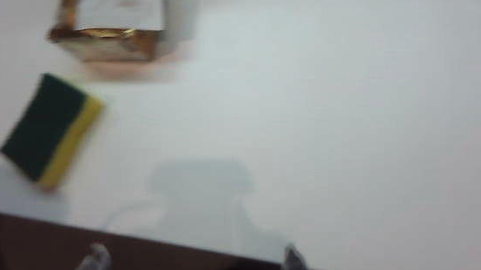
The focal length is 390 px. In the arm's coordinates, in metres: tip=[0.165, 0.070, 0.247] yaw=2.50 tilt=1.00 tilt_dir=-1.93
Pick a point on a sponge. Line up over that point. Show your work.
Sponge: at (47, 128)
Spot straight below the gripper: (351, 260)
Offset right in the picture ≈ -0.288 m
Offset up in the picture ≈ 0.120 m
Picture right, in the arm's axes = (cos(yaw), sin(yaw)) = (cos(2.50), sin(2.50)) = (-0.801, 0.598)
Picture up, in the arm's axes = (-sin(yaw), cos(yaw)) = (-0.598, -0.801)
Move = offset right · picture right + offset up · picture up = -0.288 · (-0.801, 0.598) + 0.120 · (-0.598, -0.801) = (0.159, -0.268) m
New position = tip + move = (0.165, 0.070) + (0.159, -0.268) = (0.324, -0.198) m
Distance to move = √(0.159² + (-0.268)²) = 0.312 m
Lined up to begin with (within 0.02 m)? 0.312 ≥ 0.02, so no
